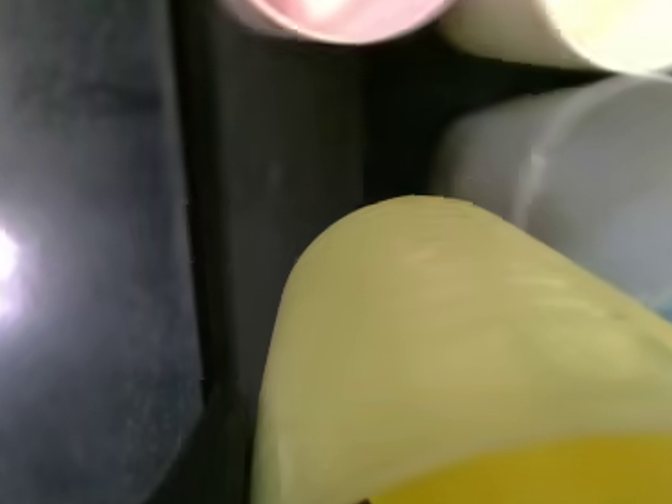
how far away is the pale grey cup at [623, 178] from the surface at [110, 156]
(in centimeters) Digits only. 18.2
Tell me the distance between the surface at [663, 157] and the surface at [488, 147]. (in centimeters) Digits only. 5.1
Between the pale grey cup at [623, 178] and the surface at [325, 165], what's closest to the camera? pale grey cup at [623, 178]
Give me the range from the camera to the surface at [203, 75]. (in centimeters) Digits only. 22.8
How far does the surface at [663, 157] lie from the point of view of this shot? (in centimeters) Digits only. 20.6
how far away is the surface at [110, 156] from the camera in this shot
(in centimeters) Digits only. 22.4
Tell me if the surface at [240, 258] is nearer to the camera than 10 cm. (yes/no) No
